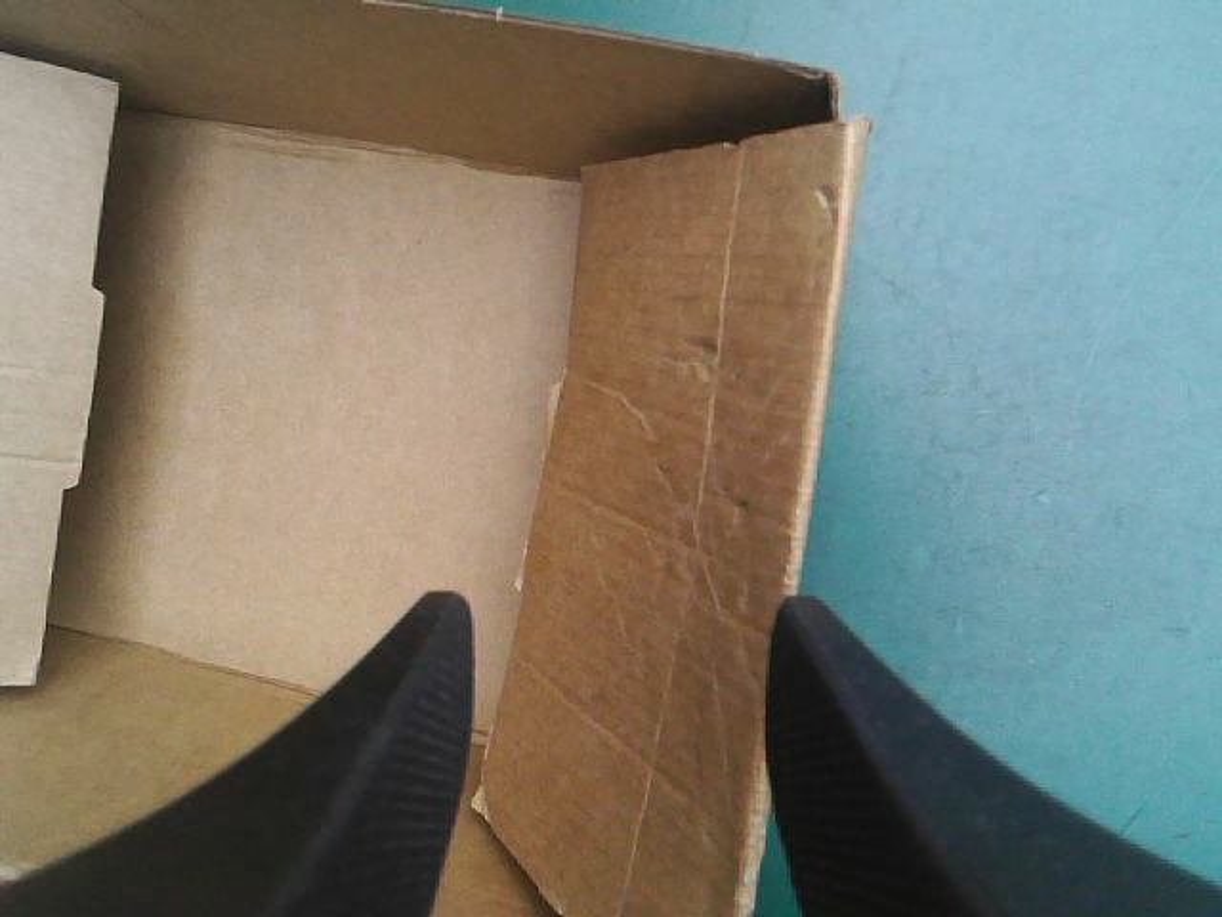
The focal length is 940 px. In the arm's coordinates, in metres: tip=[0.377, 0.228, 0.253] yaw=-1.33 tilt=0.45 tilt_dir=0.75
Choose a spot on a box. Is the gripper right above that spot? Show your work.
Box: pixel (422, 253)
Where the gripper would land: (691, 586)
Offset right in the image ≈ -0.098 m
Offset up in the image ≈ 0.087 m
Image right, in the arm's axes = (cos(yaw), sin(yaw)) = (cos(-1.33), sin(-1.33)) = (0.238, -0.971)
Image up, in the arm's axes = (-sin(yaw), cos(yaw)) = (0.971, 0.238)
Move = offset right * image right + offset up * image up = -0.098 * (0.238, -0.971) + 0.087 * (0.971, 0.238) = (0.061, 0.116) m
Target = tip + move = (0.377, 0.228) + (0.061, 0.116) = (0.438, 0.344) m
Distance to move = sqrt(0.061^2 + 0.116^2) = 0.131 m
Lined up (within 0.02 m)? 0.131 >= 0.02, so no
